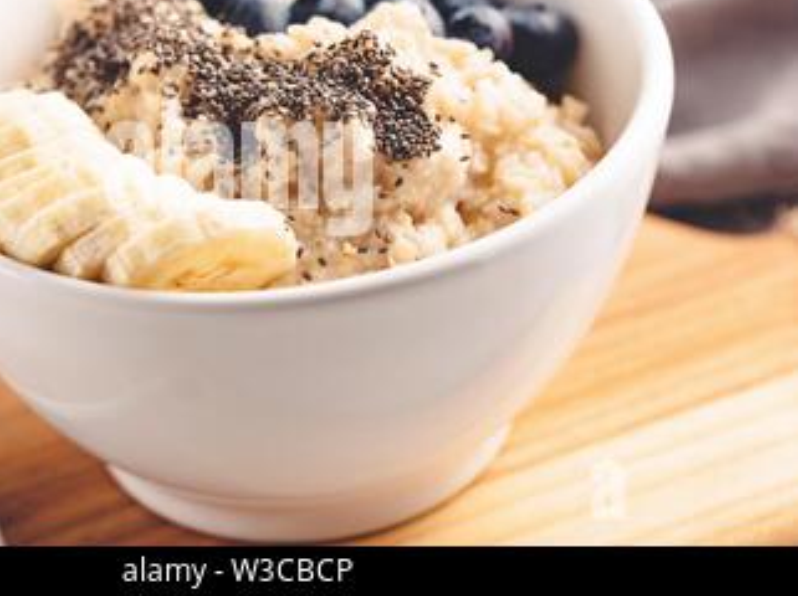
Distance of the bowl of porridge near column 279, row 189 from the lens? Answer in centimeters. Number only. 45.4
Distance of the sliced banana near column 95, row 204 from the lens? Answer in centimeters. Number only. 43.5
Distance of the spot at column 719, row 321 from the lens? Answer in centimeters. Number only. 53.2
